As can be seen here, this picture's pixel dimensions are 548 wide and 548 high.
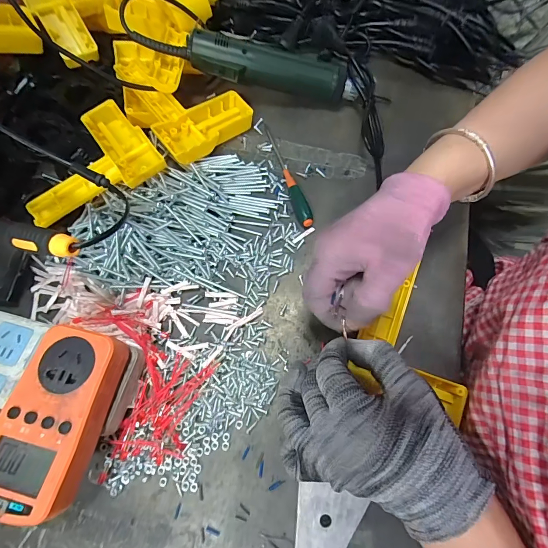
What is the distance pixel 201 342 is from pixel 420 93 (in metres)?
0.428

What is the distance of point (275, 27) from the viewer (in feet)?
1.465

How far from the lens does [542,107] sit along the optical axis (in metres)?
0.255

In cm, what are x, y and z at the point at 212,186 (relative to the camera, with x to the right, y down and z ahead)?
(-7.0, -10.1, 37.5)

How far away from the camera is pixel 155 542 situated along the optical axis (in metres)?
0.274

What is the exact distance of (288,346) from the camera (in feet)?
1.065

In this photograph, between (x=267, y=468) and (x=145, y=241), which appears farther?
(x=145, y=241)

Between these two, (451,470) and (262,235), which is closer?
(451,470)

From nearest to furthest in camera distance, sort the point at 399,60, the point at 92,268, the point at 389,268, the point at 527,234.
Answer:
the point at 389,268 < the point at 92,268 < the point at 399,60 < the point at 527,234

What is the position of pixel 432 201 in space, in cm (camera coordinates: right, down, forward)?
(11.7, -5.3, 23.6)

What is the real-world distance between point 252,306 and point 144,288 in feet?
0.360

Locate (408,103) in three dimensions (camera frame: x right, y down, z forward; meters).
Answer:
(0.179, -0.226, 0.426)

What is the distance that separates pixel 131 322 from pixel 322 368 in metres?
0.202

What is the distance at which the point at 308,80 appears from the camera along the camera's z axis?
39.6cm

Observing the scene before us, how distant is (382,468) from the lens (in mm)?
178

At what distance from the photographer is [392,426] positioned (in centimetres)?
18.3

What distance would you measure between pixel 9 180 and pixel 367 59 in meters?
0.477

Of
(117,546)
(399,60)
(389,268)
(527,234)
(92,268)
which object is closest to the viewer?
(389,268)

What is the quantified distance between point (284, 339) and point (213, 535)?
17.4 centimetres

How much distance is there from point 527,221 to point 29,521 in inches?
38.62

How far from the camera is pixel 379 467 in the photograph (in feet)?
0.583

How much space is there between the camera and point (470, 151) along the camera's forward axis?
9.85 inches
